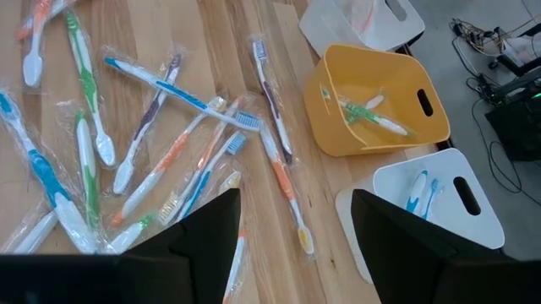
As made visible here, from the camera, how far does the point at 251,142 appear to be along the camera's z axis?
13.58 inches

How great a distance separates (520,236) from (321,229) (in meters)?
2.483

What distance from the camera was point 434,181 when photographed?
0.408 m

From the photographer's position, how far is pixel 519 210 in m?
2.113

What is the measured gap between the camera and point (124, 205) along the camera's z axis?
0.252 metres

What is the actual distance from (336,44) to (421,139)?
200mm

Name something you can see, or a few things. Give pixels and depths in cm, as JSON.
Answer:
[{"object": "orange bin", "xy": [377, 100], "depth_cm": 46.0}]

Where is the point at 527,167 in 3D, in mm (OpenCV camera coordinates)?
(2252, 126, 2392)

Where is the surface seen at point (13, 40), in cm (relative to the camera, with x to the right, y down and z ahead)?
(-25.6, -11.2, 27.1)

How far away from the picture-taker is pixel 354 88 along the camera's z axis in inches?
18.01

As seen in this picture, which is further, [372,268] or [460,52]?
[460,52]

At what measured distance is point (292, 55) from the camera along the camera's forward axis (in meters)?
0.434

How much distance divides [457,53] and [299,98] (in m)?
2.994

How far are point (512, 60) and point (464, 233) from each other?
3.285m

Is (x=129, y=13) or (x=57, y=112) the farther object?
(x=129, y=13)

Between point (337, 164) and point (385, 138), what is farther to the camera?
point (385, 138)

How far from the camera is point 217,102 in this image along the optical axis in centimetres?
32.9

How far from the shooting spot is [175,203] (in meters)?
0.273
